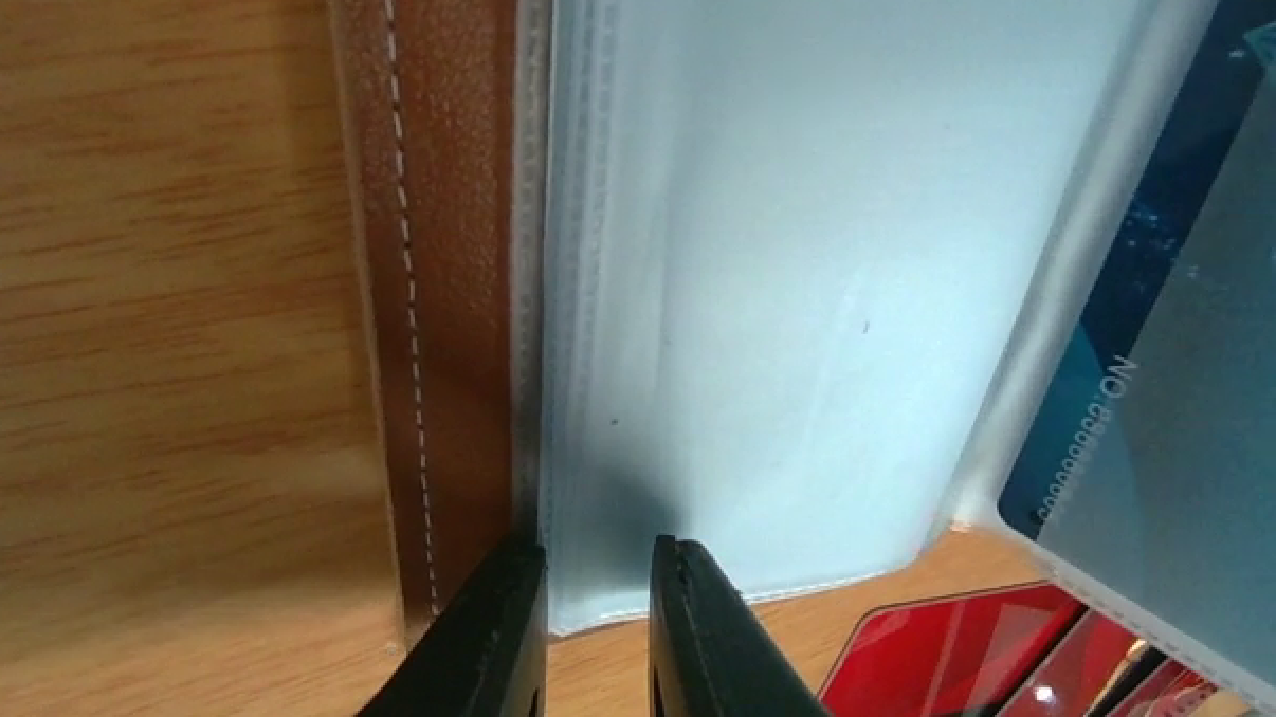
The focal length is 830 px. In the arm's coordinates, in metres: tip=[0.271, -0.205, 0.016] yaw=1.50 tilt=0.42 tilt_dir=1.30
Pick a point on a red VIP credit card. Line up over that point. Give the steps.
Red VIP credit card: pixel (1175, 690)
Going straight down, the gripper lands at: (591, 574)
Error right in the image ~ 0.163 m
Error up in the image ~ -0.119 m
Image right, in the arm's axes = (cos(yaw), sin(yaw)) = (cos(1.50), sin(1.50)) = (0.071, 0.997)
Image up, in the arm's axes = (-sin(yaw), cos(yaw)) = (-0.997, 0.071)
Move = error right * image right + error up * image up = 0.163 * (0.071, 0.997) + (-0.119) * (-0.997, 0.071) = (0.130, 0.154) m
New position = tip + move = (0.271, -0.205) + (0.130, 0.154) = (0.401, -0.051) m
Length of the move = sqrt(0.130**2 + 0.154**2) = 0.202 m
Lined up before the move (within 0.02 m)? 0.202 >= 0.02, so no
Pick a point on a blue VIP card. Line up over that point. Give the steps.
Blue VIP card: pixel (1141, 479)
Going straight down, the gripper lands at: (591, 574)
Error right in the image ~ 0.065 m
Error up in the image ~ 0.007 m
Image right, in the arm's axes = (cos(yaw), sin(yaw)) = (cos(1.50), sin(1.50)) = (0.071, 0.997)
Image up, in the arm's axes = (-sin(yaw), cos(yaw)) = (-0.997, 0.071)
Move = error right * image right + error up * image up = 0.065 * (0.071, 0.997) + 0.007 * (-0.997, 0.071) = (-0.002, 0.065) m
New position = tip + move = (0.271, -0.205) + (-0.002, 0.065) = (0.269, -0.140) m
Length of the move = sqrt((-0.002)**2 + 0.065**2) = 0.065 m
Lined up before the move (within 0.02 m)? 0.065 >= 0.02, so no
